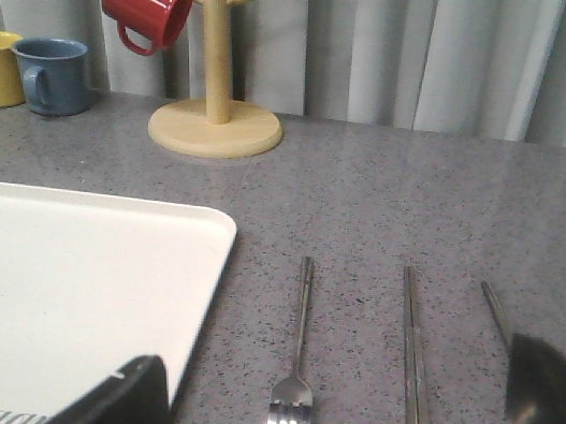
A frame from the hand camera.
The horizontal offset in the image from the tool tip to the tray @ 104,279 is 16.7 centimeters left.
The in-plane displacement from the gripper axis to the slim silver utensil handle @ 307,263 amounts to 2.4 centimeters left and 9.1 centimeters down.
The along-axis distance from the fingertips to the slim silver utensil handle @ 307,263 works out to 29.2 centimeters.
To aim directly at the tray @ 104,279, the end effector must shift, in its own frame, down.
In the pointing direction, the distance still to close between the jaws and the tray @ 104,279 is 24.8 centimeters.
